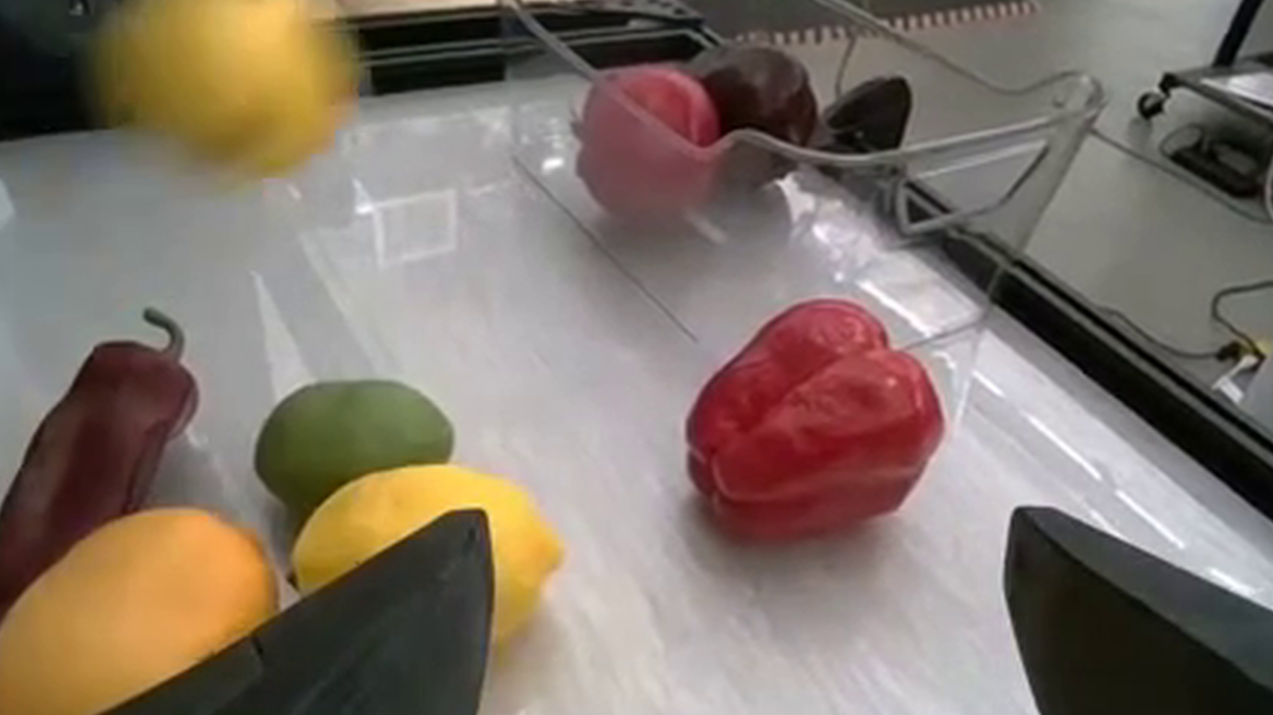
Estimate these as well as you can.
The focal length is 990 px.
Edge to edge, the red pepper @ x=819, y=411 spans 76 millimetres.
